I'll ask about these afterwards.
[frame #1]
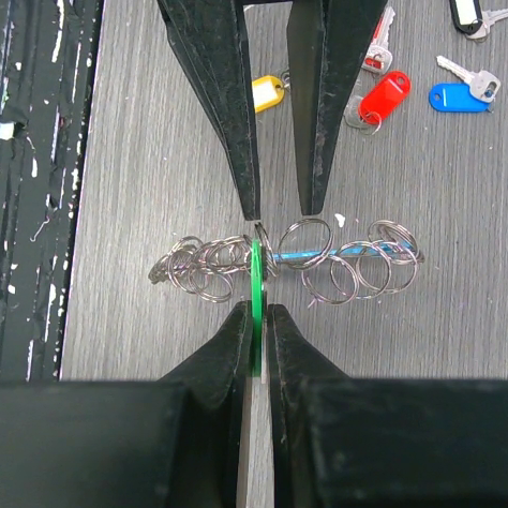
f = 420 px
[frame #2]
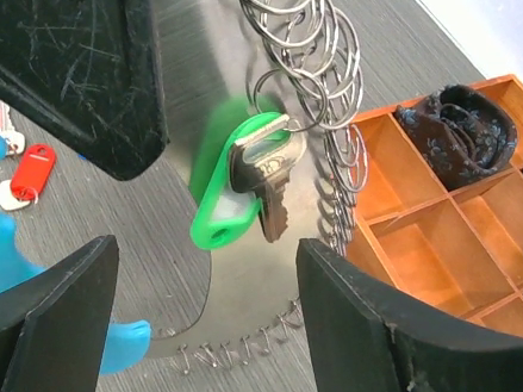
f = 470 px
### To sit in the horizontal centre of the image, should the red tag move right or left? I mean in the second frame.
Right

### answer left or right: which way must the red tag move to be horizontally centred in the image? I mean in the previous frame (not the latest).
Left

